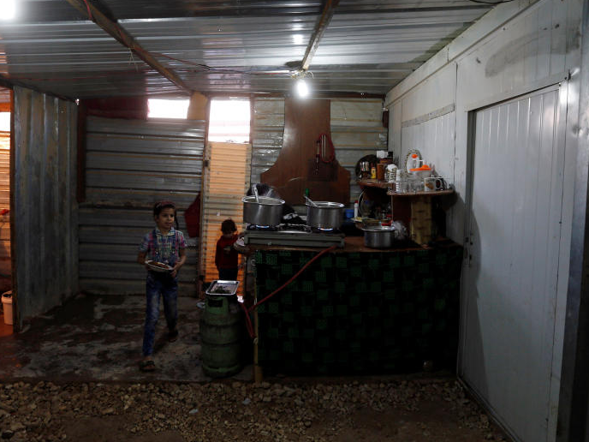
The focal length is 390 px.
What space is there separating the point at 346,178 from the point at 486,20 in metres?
3.73

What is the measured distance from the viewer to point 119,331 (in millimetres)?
5784

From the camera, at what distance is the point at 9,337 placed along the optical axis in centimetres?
541

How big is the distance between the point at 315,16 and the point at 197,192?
14.9 ft

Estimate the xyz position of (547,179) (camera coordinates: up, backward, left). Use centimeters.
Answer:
(32, -316, -187)

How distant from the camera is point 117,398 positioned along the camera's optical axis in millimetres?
4089

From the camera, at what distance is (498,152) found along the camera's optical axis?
12.5 feet

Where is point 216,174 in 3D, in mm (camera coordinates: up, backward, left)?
(896, -7291, 1509)

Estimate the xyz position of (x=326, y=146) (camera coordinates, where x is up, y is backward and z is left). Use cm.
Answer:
(137, -722, -55)

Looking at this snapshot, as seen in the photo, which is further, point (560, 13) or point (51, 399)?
point (51, 399)

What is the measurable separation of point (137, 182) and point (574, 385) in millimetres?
6785

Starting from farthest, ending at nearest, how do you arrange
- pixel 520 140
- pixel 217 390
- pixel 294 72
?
1. pixel 294 72
2. pixel 217 390
3. pixel 520 140

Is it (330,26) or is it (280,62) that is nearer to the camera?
(330,26)

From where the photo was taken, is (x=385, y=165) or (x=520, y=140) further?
(x=385, y=165)

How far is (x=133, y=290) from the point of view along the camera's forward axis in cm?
751

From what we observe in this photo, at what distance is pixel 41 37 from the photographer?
3.60 m

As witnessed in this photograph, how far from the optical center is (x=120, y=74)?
5.25 m

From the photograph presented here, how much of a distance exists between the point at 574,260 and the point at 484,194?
131 centimetres

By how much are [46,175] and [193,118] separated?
9.05 ft

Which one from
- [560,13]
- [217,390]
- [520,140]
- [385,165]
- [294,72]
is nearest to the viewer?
[560,13]

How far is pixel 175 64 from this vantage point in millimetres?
5033

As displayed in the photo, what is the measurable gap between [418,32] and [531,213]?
2.18m

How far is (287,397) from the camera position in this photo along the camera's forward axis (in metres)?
4.32
